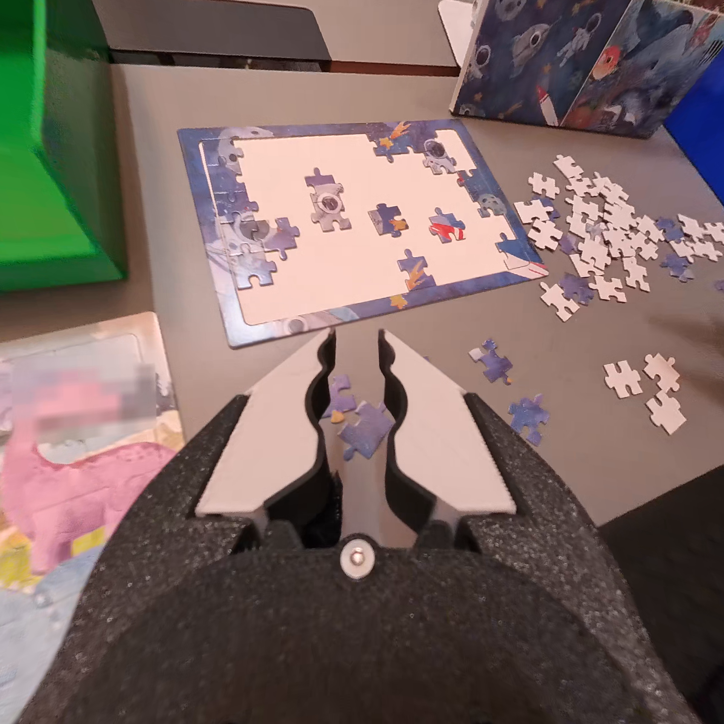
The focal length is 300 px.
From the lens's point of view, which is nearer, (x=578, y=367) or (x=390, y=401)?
(x=390, y=401)

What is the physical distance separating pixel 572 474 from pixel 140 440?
0.30m

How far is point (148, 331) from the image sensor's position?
208mm

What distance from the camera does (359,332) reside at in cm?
24.1

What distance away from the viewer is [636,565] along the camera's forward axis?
200 mm

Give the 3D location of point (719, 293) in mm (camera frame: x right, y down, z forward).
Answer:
(399, -77, 339)

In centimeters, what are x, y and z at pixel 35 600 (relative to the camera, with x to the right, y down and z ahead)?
(-16.6, 12.1, 15.4)

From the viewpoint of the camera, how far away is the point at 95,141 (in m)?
0.20

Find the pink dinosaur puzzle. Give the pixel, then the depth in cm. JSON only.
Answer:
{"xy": [70, 450], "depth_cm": 17.7}

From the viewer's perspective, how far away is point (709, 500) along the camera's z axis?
9.15 inches

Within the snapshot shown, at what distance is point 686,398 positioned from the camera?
0.28 m

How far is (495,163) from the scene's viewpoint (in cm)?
34.0

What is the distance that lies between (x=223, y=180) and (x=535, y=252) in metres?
0.30

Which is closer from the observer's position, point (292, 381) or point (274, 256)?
point (292, 381)

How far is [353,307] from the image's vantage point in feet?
0.81

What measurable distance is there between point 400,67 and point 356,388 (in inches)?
15.95

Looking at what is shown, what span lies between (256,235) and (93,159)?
0.337ft

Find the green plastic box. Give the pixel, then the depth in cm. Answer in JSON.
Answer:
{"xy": [51, 137], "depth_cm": 13.7}

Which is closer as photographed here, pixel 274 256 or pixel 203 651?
pixel 203 651
